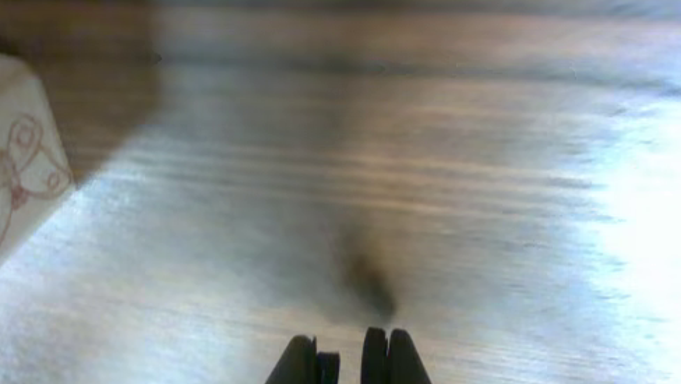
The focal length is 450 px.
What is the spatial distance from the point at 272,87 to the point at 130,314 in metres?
0.088

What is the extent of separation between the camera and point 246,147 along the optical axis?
78 millimetres

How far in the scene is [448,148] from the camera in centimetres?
7.1

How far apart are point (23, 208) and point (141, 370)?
0.280 feet

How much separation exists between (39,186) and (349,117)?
0.198ft

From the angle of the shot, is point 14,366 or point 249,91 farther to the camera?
point 14,366

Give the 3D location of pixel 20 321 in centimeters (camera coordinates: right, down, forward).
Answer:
(-10.4, 4.2, 14.1)

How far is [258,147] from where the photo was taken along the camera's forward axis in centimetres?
7.8

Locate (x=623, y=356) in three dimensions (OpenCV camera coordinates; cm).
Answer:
(5.6, 3.3, 9.2)

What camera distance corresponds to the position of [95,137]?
0.084 meters

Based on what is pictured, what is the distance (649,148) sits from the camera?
64 mm

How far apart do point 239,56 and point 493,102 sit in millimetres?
38

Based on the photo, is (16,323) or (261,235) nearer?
(261,235)

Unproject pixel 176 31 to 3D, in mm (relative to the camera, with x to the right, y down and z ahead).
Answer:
(-25, -24, 67)

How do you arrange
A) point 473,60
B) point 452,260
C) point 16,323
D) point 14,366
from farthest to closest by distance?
1. point 14,366
2. point 16,323
3. point 452,260
4. point 473,60

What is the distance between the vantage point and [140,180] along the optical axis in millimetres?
89

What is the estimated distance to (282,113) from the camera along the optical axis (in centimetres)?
7.2

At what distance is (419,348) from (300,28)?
0.076 meters

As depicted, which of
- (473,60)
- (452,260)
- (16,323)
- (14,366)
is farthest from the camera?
(14,366)

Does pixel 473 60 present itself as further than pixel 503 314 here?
No

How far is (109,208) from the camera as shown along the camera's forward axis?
96mm

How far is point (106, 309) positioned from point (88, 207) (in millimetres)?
41

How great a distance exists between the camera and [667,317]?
83 mm
